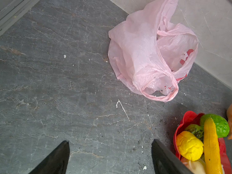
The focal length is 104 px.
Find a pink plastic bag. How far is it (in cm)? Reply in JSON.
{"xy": [147, 52], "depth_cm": 25.3}
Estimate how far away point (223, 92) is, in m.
0.581
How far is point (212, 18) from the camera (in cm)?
41.9
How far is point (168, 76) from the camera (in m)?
0.257
